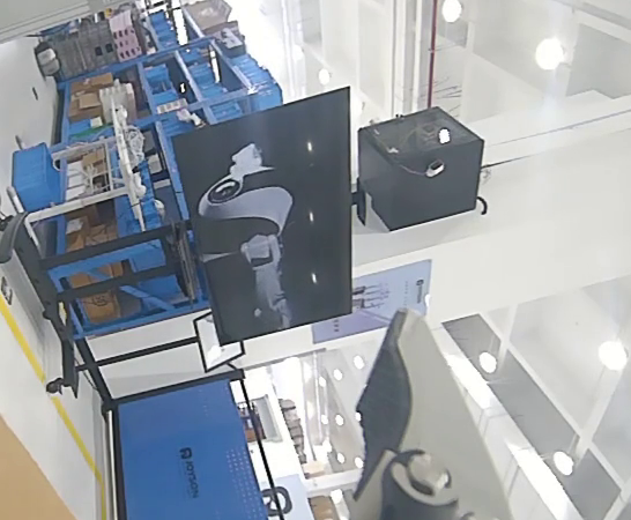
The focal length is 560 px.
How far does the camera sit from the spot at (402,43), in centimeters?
Approx. 593 centimeters.
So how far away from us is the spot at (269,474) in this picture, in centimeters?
Approx. 357 centimeters.
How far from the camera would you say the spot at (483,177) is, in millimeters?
Approx. 4492 millimeters.
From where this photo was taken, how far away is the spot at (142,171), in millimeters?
Approx. 3603 millimeters.
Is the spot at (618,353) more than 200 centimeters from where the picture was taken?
Yep.
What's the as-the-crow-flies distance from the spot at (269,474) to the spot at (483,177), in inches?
Approx. 101 inches.
